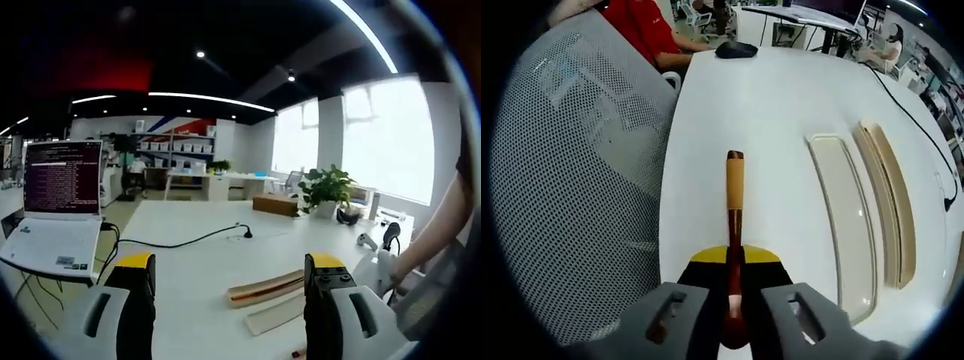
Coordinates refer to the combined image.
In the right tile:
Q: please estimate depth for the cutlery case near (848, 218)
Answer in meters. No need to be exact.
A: about 0.13 m
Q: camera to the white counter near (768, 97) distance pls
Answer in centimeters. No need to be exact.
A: about 22 cm
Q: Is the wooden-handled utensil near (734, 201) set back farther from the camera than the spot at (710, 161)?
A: no
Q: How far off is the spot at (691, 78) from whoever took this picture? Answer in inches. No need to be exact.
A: about 10 in
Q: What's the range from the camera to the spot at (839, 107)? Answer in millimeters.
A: about 203 mm
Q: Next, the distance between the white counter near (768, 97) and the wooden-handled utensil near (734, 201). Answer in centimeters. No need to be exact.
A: about 17 cm
